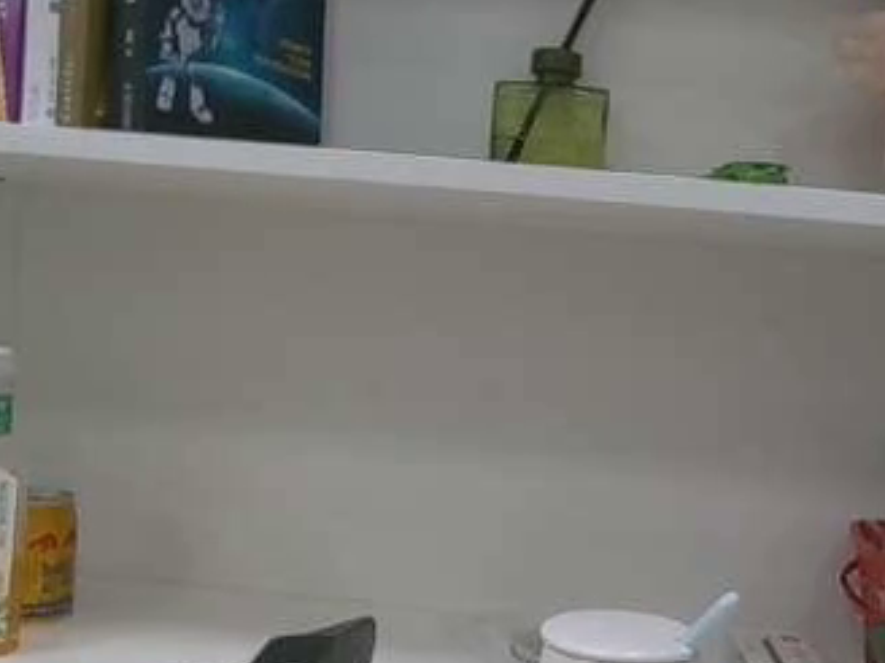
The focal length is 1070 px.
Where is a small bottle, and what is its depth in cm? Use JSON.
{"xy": [570, 136], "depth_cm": 80.6}
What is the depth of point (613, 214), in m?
0.688
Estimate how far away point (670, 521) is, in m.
0.863
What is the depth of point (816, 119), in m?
0.835
